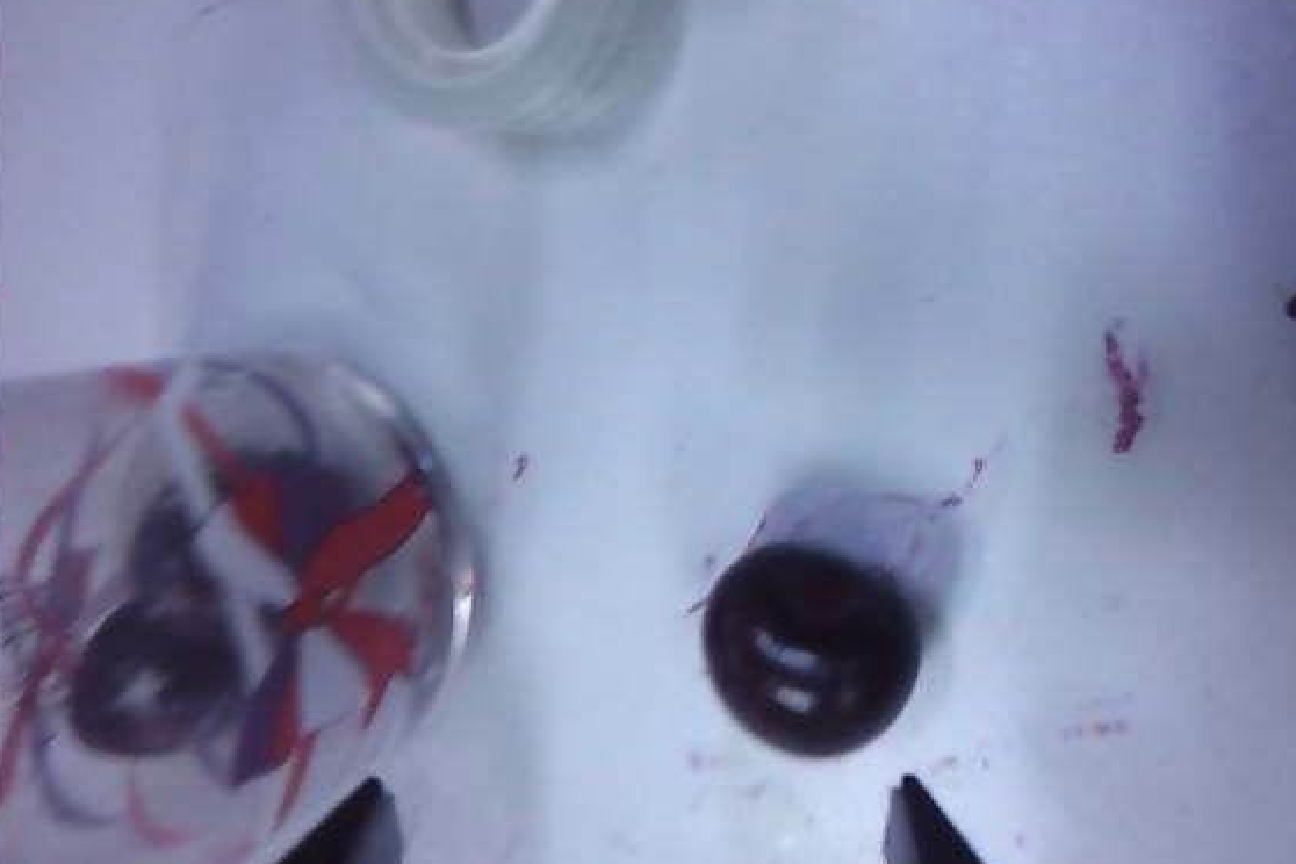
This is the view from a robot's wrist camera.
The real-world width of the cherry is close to 2.7 centimeters.
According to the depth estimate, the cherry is 13.0 centimeters from the camera.
